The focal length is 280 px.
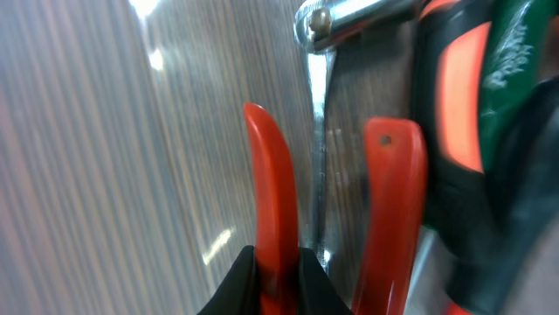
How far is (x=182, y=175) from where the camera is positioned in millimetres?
127

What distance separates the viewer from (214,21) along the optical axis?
11.1 cm

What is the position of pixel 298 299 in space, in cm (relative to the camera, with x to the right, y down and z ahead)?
(0.6, 4.1, 8.1)

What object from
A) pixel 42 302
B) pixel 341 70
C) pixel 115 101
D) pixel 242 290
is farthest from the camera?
pixel 42 302

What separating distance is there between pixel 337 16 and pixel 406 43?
0.032 meters

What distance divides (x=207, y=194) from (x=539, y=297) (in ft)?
0.441

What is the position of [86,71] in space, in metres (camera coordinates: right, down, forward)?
(-0.087, -0.039, 0.128)

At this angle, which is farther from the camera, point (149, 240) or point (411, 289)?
point (149, 240)

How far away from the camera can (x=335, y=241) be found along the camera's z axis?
0.117 metres

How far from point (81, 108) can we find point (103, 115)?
1.2cm

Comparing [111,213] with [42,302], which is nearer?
[111,213]

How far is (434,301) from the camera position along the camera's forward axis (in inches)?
4.39

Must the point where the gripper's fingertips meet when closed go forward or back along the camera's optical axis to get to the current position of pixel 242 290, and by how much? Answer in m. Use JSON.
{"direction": "back", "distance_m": 0.031}

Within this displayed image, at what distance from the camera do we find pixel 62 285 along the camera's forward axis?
0.516 ft

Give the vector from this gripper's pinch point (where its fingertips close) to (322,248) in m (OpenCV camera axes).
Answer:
(0.019, 0.004, 0.024)

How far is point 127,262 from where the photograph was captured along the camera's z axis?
0.144 meters

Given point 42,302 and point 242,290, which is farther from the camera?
point 42,302

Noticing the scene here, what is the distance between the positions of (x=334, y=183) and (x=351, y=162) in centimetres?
1.1

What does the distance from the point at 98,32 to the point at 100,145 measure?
0.166ft

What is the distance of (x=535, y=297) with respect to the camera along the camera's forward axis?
10.4 centimetres

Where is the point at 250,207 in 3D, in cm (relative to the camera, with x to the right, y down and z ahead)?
(-1.2, 2.2, 12.3)

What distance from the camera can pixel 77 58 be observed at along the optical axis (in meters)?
0.128

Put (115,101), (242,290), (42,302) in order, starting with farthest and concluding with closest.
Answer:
1. (42,302)
2. (115,101)
3. (242,290)

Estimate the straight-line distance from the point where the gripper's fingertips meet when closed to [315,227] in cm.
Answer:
2.9

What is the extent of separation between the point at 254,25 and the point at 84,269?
0.153 metres

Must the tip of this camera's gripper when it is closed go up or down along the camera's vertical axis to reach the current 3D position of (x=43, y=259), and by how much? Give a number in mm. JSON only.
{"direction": "down", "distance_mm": 22}

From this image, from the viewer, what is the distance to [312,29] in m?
0.084
